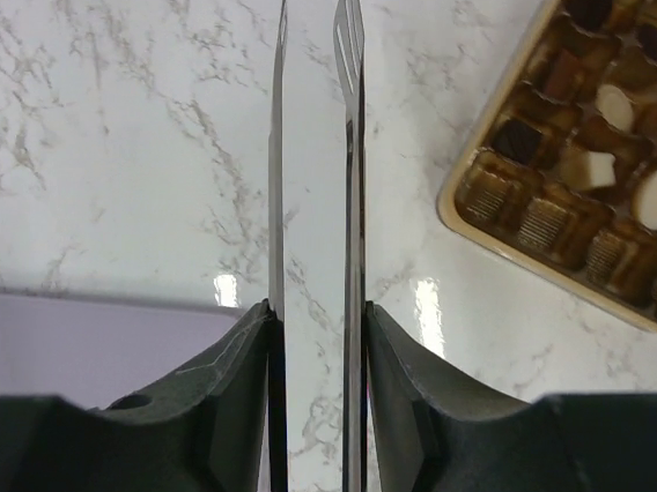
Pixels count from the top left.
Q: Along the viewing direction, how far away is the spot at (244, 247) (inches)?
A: 13.1 in
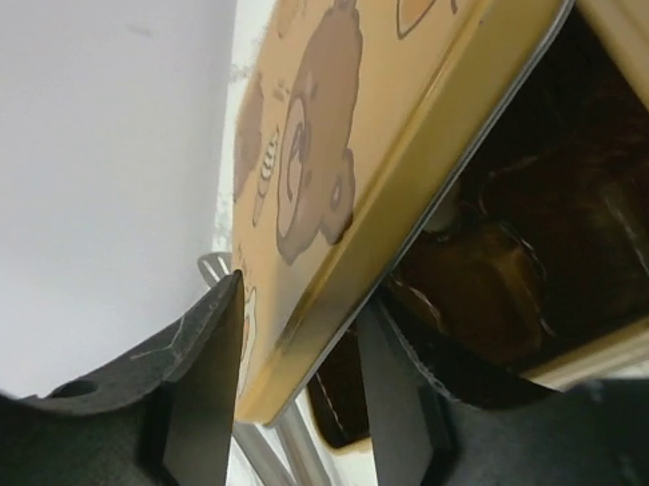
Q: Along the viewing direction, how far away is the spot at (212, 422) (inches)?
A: 3.8 in
